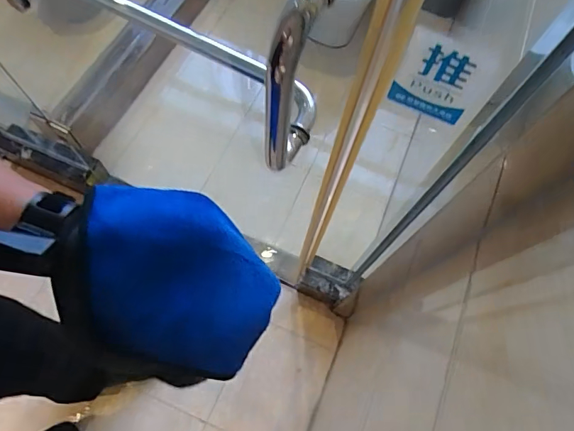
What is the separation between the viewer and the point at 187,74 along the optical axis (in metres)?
1.519

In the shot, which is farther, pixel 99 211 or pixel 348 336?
pixel 348 336

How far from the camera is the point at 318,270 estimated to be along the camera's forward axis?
1.200 m

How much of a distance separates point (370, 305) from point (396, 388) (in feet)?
0.735

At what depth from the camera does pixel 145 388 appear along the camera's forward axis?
1.214 meters

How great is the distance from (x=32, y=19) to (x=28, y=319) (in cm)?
124.7

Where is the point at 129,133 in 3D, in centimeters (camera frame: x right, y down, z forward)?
(-56.0, -29.9, 155.6)

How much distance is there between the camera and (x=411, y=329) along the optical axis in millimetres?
1199

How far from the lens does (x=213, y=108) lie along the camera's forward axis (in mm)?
1549

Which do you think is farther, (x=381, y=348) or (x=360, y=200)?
(x=360, y=200)

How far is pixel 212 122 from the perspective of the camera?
5.083 feet

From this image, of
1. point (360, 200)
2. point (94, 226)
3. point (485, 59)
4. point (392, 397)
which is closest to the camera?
point (94, 226)

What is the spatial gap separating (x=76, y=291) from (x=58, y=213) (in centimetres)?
7.5

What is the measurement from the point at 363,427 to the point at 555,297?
2.387ft

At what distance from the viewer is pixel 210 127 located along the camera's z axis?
1550 millimetres

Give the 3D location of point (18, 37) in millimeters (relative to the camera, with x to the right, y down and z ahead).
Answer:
(-946, -632, 1532)

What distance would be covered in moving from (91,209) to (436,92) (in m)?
0.348

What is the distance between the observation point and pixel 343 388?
1224 millimetres

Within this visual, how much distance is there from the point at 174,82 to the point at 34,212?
1.221 m

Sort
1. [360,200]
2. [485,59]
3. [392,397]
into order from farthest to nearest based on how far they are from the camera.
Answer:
1. [360,200]
2. [392,397]
3. [485,59]

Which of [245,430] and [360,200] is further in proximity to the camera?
[360,200]

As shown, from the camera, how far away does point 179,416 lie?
119.7 centimetres

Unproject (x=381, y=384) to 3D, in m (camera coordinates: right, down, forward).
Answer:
(0.261, 0.459, 1.203)
